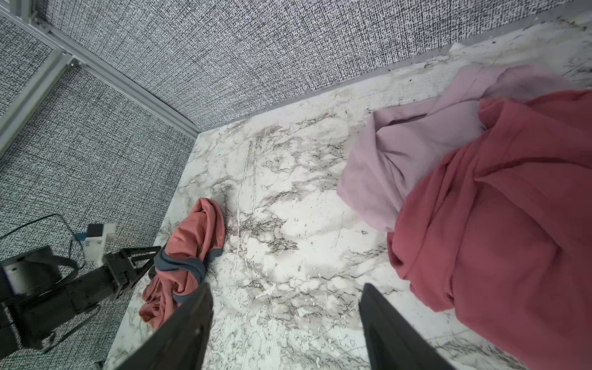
### Does the pale pink cloth @ (391, 160) sit on the left-hand side of the gripper in this picture? Write 1 for yes and 0 for no.
0

### is the rose-red cloth @ (496, 224) more right than the gripper fingers
Write 1 for yes and 0 for no.
1

### What distance along the pointing axis separates the jaws from the rose-red cloth @ (496, 224)?
~3.0 inches

### How far past the fingertips, in the pointing direction, is the pale pink cloth @ (391, 160)?
~7.0 inches

